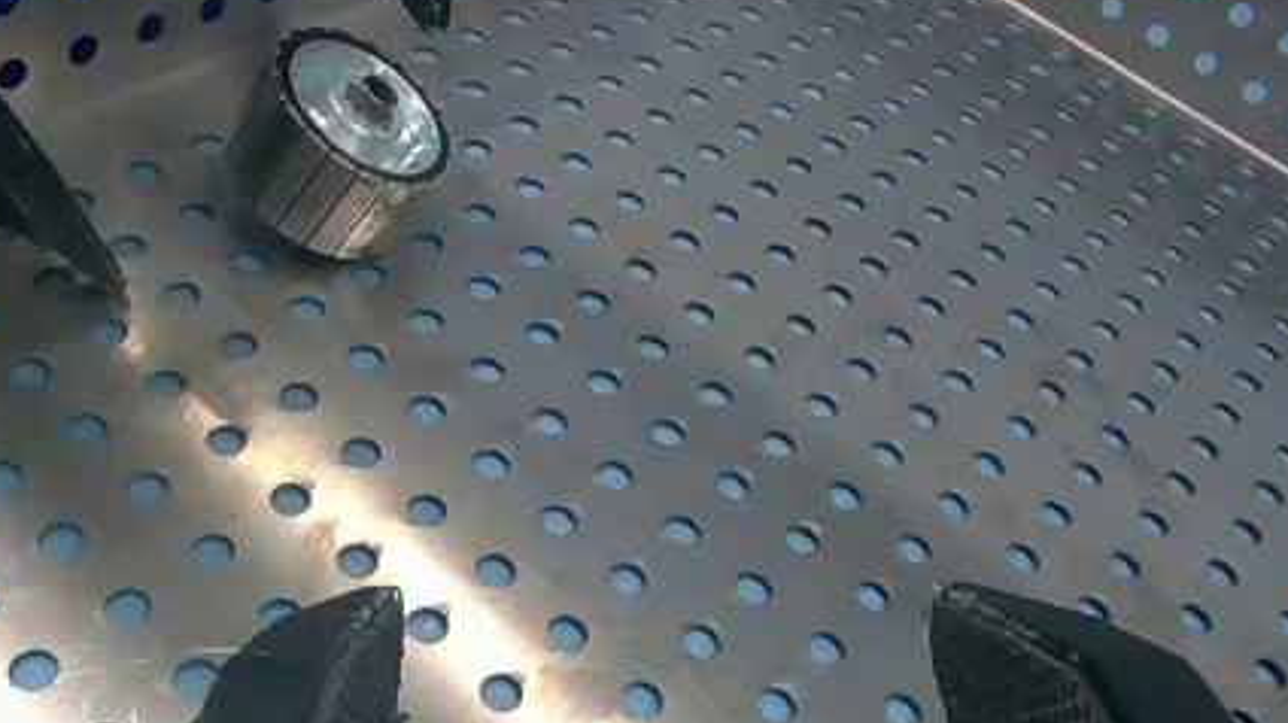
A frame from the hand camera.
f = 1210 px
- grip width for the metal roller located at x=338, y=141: 4 cm
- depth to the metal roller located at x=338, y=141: 22 cm
